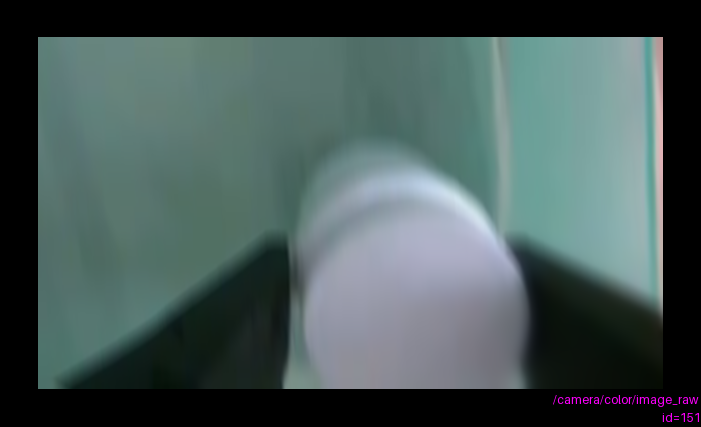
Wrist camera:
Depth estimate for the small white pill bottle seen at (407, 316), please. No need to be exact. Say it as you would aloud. Four inches.
